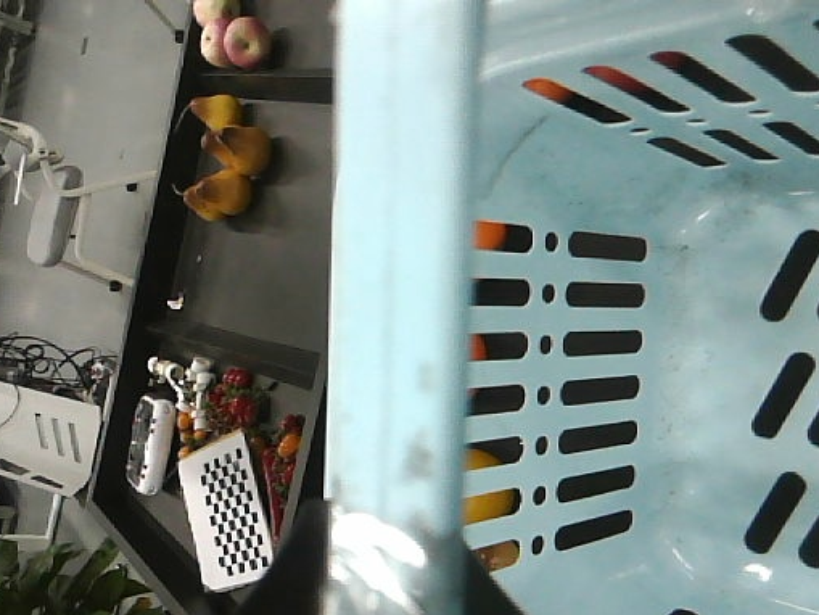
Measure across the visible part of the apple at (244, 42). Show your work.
Physical size ≈ 7.3 cm
Edge pixels: (224, 42), (269, 42)
Size in the image = 269 − 224 = 45 px
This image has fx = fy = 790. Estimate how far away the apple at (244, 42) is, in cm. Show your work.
Distance = focal length × physical size ÷ size in the image = 790 × 7.3 ÷ 45 = 128.2 cm
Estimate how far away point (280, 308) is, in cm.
118.5
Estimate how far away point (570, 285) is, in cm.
27.3
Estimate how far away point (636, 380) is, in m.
0.298
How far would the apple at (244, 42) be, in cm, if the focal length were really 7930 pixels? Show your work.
Distance = focal length × physical size ÷ size in the image = 7930 × 7.3 ÷ 45 = 1286.4 cm
